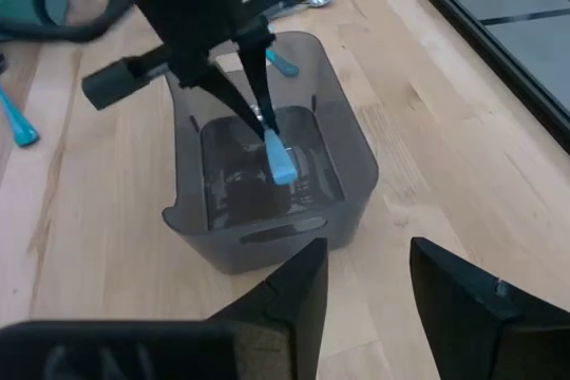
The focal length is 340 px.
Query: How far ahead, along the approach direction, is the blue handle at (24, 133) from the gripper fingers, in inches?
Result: 9.2 in
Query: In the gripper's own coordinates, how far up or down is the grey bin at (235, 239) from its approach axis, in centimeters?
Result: 4.6 cm down
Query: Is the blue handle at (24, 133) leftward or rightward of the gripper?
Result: left
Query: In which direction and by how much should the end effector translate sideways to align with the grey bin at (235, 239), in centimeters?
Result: 7.3 cm left
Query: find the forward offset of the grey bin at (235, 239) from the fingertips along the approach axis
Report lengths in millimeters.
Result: 93 mm
